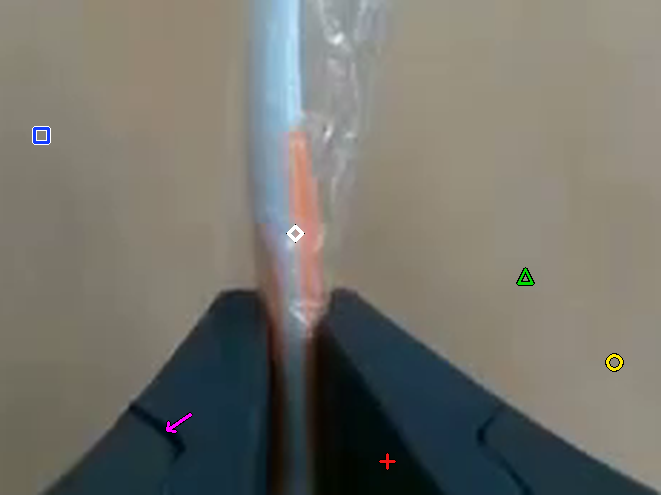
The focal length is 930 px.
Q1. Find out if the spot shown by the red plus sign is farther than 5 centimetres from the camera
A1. Yes

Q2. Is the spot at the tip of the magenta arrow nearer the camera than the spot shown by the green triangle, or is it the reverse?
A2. The spot at the tip of the magenta arrow

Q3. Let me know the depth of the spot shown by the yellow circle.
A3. Approximately 14.4 centimetres

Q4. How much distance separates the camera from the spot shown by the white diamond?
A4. Approximately 10.6 centimetres

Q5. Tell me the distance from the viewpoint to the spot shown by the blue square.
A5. Approximately 13.1 centimetres

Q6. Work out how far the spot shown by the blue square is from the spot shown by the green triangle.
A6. Approximately 7.4 centimetres

